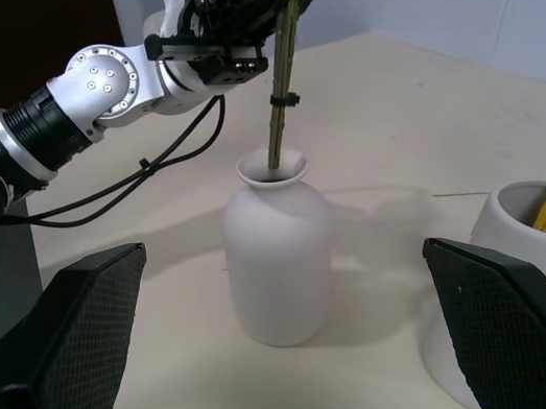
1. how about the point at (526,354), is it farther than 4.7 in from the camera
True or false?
false
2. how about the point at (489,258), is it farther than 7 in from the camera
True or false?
false
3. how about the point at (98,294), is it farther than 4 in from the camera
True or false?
false
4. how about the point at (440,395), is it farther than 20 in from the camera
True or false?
false
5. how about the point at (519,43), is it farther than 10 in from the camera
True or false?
true
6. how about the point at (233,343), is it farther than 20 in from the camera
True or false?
false
